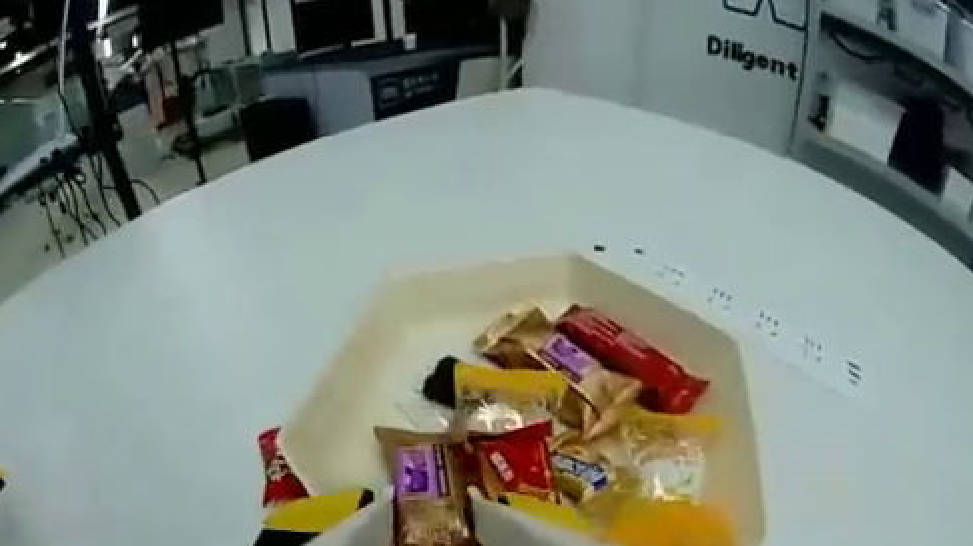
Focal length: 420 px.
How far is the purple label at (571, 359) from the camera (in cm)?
19.8
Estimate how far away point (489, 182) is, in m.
0.429
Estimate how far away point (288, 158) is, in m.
0.556
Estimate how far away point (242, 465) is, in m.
0.186
